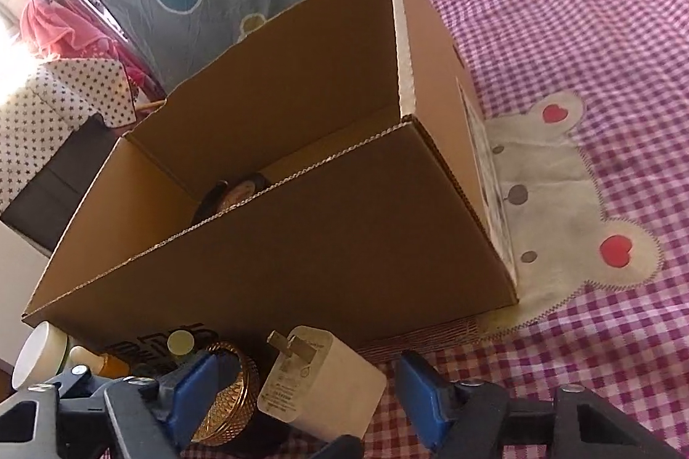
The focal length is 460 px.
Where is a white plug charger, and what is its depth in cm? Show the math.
Location: (324, 385)
Edges: (296, 428), (338, 339)
Size in the image = √((338 - 296)² + (428 - 339)²) = 98 px
Real size ≈ 4.0 cm
Depth = focal length · real size / size in the image = 460 · 4.0 / 98 = 18.8 cm
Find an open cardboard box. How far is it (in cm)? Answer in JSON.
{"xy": [312, 237], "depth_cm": 16.7}
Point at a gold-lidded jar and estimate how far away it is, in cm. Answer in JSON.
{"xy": [228, 403], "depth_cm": 20.5}
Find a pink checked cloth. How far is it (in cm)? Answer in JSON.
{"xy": [681, 108], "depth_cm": 17.7}
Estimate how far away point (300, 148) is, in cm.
39.0
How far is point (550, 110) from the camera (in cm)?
24.1
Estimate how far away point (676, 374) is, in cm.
12.3
